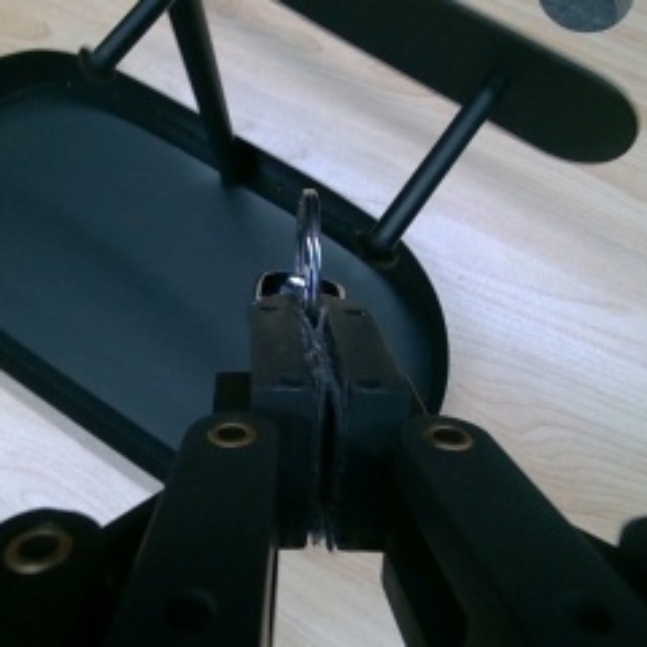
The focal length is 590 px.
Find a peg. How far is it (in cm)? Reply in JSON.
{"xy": [435, 163], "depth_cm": 10.4}
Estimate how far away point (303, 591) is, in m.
0.27
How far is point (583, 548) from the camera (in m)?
0.06
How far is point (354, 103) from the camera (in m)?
0.31
